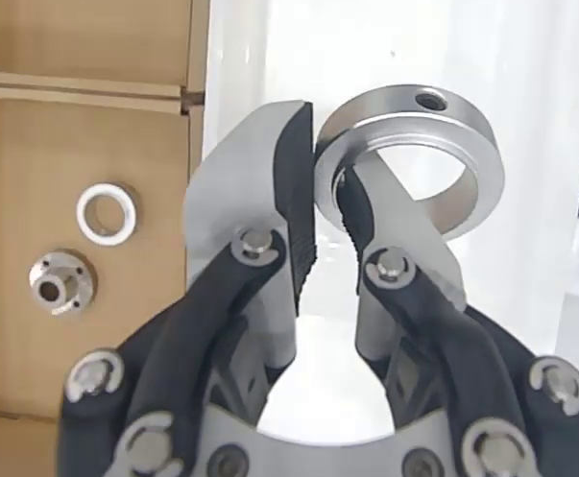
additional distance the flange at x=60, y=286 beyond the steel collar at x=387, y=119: 281 mm
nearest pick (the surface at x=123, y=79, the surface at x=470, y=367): the surface at x=470, y=367
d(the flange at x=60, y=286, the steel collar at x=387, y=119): 356 mm
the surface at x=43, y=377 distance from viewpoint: 446 mm
